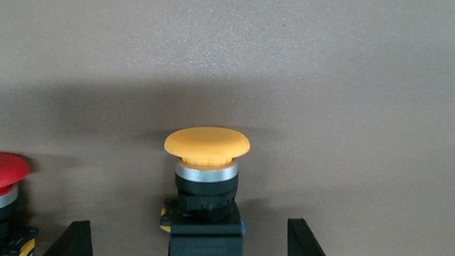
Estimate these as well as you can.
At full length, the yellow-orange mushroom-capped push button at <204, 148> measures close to 4 centimeters.
